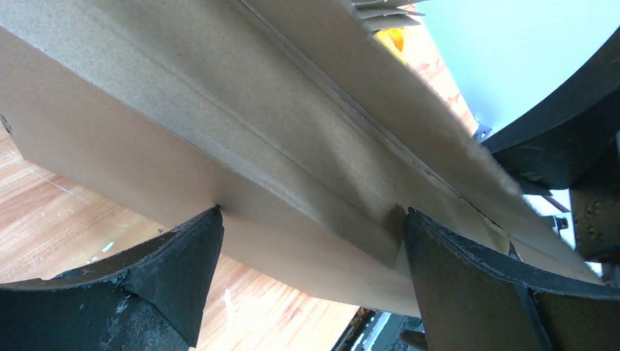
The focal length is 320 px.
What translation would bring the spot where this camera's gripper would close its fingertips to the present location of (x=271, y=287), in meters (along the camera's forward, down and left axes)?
(0.146, 0.084, 0.040)

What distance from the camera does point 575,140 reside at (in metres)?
0.129

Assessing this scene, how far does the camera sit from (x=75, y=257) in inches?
8.46

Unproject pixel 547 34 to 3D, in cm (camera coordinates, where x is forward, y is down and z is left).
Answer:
(50.3, -23.2, -37.4)

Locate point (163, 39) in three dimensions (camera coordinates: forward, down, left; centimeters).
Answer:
(10.2, -4.5, 4.9)

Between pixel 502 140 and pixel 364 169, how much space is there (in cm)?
6.6

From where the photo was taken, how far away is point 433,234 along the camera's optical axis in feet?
0.372

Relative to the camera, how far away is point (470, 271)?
0.086m

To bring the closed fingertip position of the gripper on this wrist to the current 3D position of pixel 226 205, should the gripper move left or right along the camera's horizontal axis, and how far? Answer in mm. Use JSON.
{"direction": "left", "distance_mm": 39}

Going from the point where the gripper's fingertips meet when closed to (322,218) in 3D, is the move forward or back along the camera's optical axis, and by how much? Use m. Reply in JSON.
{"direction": "back", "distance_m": 0.024}

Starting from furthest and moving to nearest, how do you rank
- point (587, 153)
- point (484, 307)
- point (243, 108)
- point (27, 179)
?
point (27, 179), point (587, 153), point (243, 108), point (484, 307)

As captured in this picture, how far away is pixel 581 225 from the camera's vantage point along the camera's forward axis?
0.486 feet

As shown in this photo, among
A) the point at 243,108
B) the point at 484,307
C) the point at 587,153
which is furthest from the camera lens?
the point at 587,153

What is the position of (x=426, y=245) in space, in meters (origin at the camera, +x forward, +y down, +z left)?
(0.119, 0.025, -0.042)

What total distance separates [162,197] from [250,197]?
0.225ft

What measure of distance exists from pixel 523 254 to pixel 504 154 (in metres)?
0.062

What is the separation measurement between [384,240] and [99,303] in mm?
108

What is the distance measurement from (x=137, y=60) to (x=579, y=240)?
20.0cm

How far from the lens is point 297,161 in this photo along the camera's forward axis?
0.123 m

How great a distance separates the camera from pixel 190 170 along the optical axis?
0.121 metres

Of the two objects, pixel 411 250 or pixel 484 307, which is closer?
pixel 484 307

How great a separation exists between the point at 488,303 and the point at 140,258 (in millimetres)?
92

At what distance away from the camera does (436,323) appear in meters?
0.109

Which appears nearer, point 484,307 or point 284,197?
point 484,307

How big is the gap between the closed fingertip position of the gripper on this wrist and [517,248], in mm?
116

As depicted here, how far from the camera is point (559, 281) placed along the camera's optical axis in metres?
0.074
